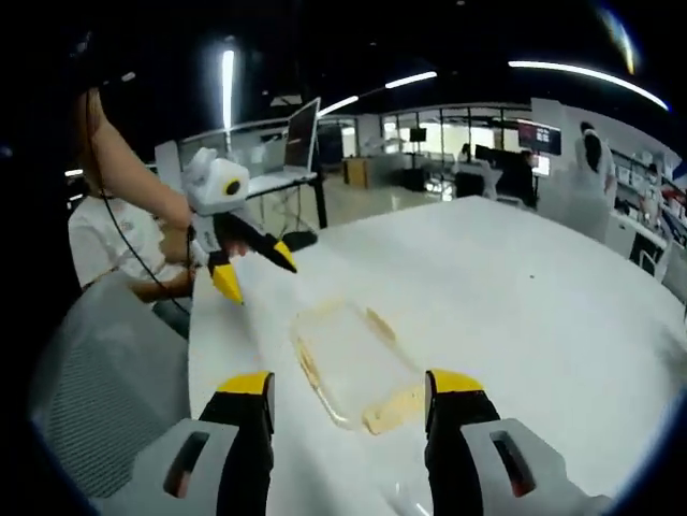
| lens-to-point (248,95) distance | 3379 mm. |
| range offset point (347,132) behind point (356,320) | 4697 mm. |
| point (392,258) range from camera | 465 mm. |
| viewer distance to point (410,74) | 3221 mm. |
| point (218,169) depth from viewpoint | 235 mm. |
| point (514,282) range from camera | 348 mm. |
